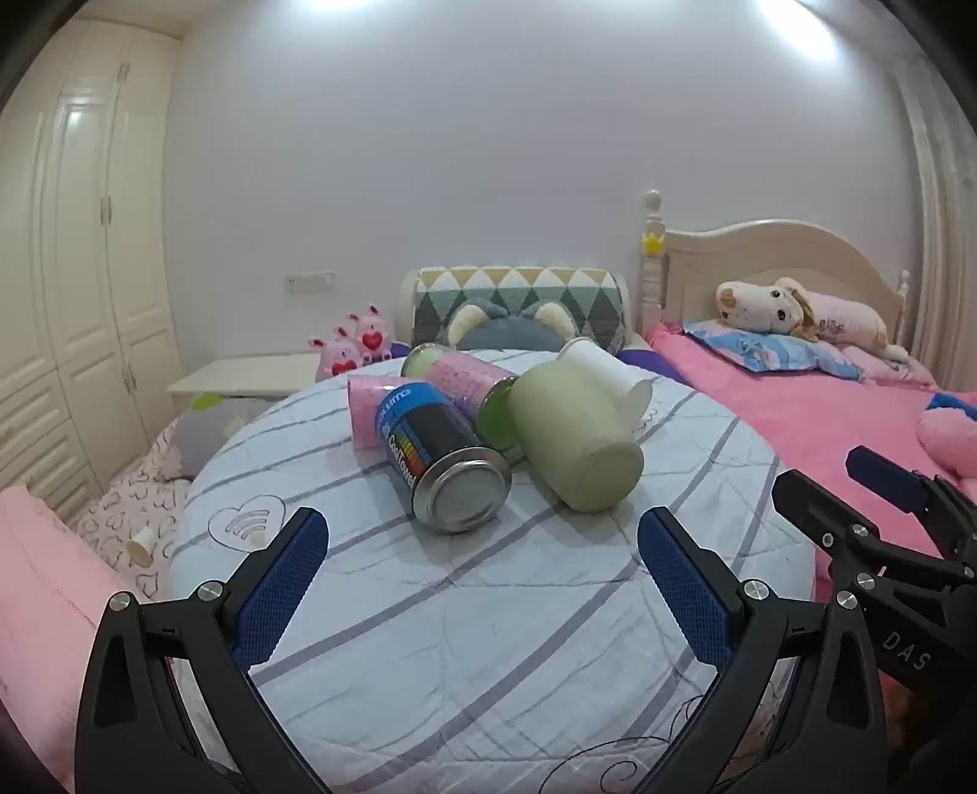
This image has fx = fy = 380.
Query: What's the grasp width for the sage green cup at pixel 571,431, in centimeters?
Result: 7.0 centimeters.
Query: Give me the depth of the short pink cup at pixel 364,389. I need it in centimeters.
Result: 29.8 centimeters.
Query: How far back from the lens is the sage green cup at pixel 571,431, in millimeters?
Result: 233 millimeters.
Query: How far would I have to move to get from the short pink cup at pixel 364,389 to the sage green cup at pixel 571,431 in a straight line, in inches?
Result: 6.6 inches.
